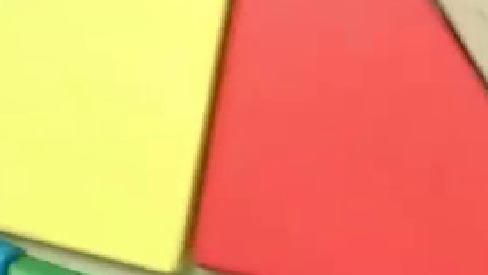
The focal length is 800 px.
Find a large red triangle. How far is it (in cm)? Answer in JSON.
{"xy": [373, 180], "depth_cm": 11.2}
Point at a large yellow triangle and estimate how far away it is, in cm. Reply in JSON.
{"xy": [41, 117], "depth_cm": 11.8}
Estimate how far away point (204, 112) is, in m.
0.114
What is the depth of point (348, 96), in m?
0.111
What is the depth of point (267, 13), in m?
0.110
